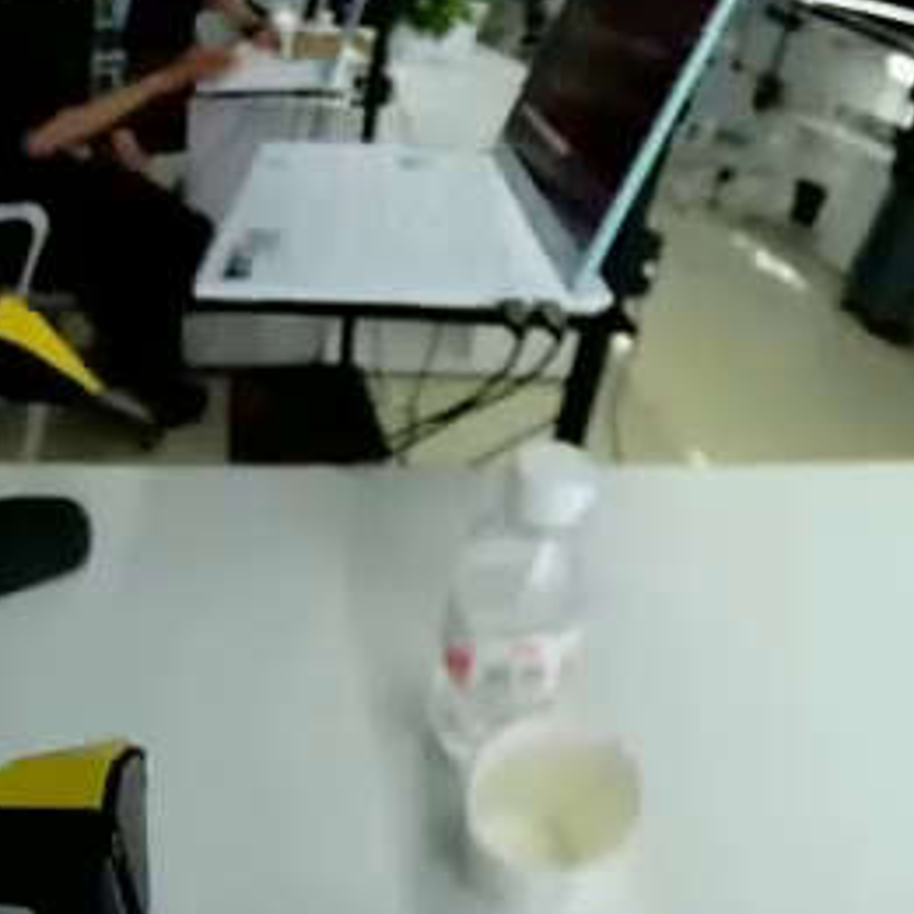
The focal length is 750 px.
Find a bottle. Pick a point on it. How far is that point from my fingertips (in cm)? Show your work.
Where the fingertips would meet: pixel (630, 739), depth ≈ 12.8 cm
Bottle: pixel (513, 590), depth ≈ 28.0 cm
Ahead = object depth - fingertip depth = 28.0 - 12.8 = 15.2 cm
Right of the fingertips ≈ -3.2 cm
Down from the fingertips ≈ 0.3 cm
Straight-line distance = sqrt(ahead^2 + right^2 + down^2) = sqrt(15.2^2 + (-3.2)^2 + 0.3^2) = 15.5 cm
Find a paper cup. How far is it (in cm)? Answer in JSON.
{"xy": [551, 807], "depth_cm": 28.1}
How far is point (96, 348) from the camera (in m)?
1.494
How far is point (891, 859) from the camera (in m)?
0.336
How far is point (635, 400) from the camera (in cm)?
230.9
